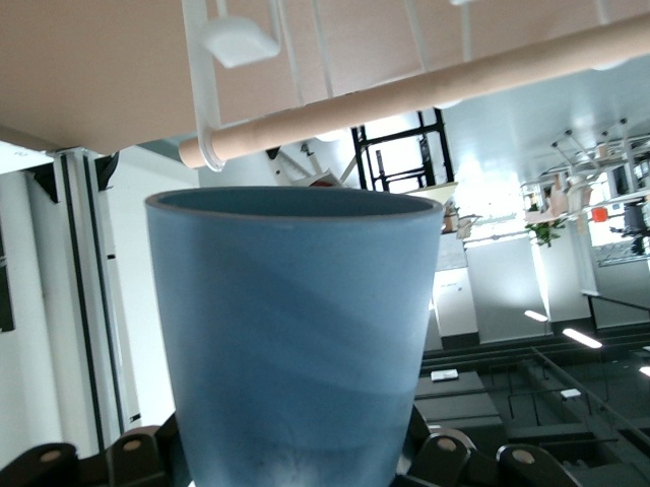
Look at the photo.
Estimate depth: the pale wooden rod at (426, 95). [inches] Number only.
6.0
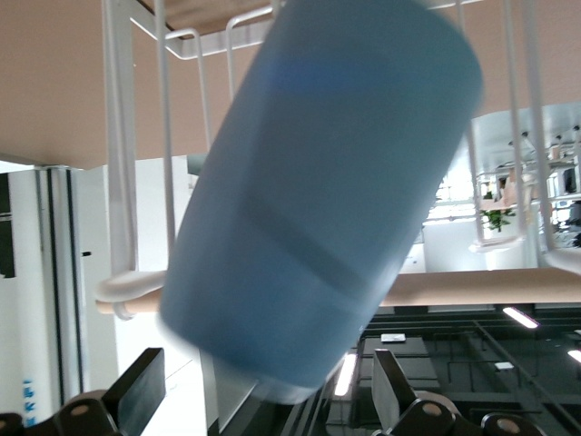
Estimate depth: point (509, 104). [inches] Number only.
17.4
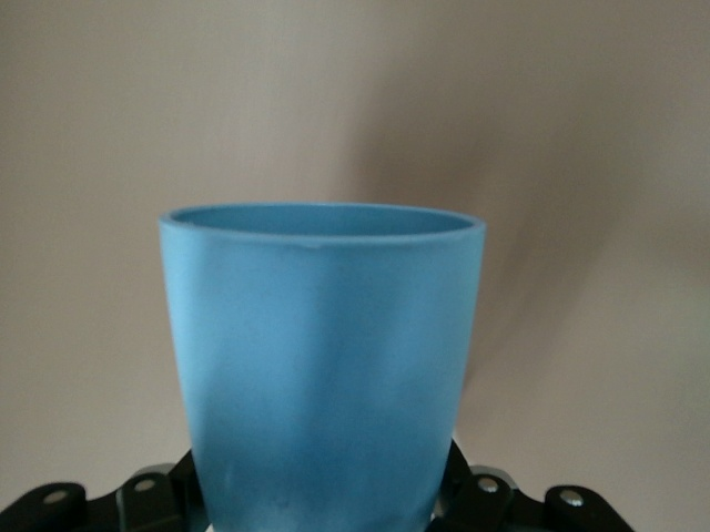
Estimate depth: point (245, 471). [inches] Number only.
3.7
